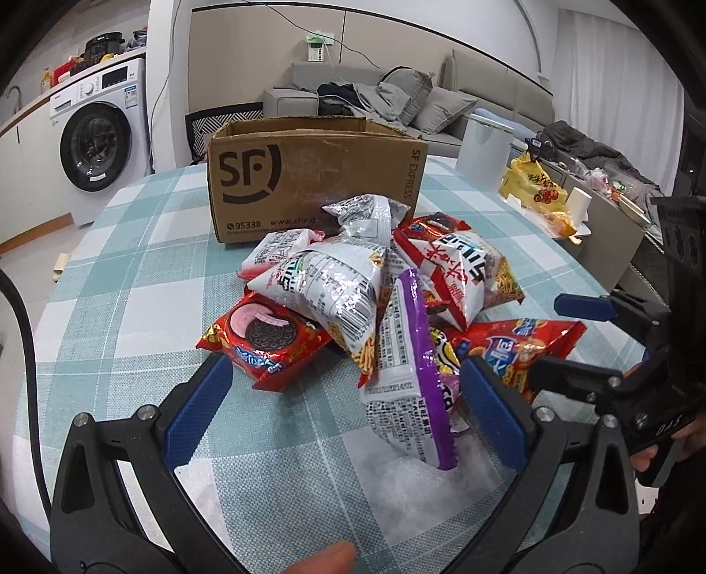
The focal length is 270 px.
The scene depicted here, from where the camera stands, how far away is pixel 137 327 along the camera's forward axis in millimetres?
220

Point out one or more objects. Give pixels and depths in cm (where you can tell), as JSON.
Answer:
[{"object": "purple-edged bag", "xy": [410, 398]}, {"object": "red cookie packet", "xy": [265, 341], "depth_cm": 17.4}, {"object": "checked table", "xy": [132, 274], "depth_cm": 27.6}, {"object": "red chip bag", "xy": [525, 348]}, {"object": "open cardboard box", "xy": [318, 176], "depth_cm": 30.3}]

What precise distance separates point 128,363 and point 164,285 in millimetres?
112

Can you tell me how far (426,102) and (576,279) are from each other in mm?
2059

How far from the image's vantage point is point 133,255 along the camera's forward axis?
0.303 m

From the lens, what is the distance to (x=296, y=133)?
0.849 feet

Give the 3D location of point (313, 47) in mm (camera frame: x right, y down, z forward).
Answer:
(-299, -2079, 1780)

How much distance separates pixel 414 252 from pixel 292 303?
107 mm

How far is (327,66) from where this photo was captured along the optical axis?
1872mm

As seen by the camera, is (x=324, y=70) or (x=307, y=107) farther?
(x=324, y=70)

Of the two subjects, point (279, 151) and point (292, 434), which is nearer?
point (292, 434)

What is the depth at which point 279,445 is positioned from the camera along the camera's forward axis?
0.158 m

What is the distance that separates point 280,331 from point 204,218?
30.6cm

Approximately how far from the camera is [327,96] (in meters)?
1.585

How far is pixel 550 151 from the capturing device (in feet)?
4.013

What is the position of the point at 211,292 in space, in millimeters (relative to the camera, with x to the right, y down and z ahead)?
(-149, 16, 274)

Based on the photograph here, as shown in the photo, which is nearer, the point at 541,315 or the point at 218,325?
the point at 218,325

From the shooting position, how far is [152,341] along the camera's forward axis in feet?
0.703
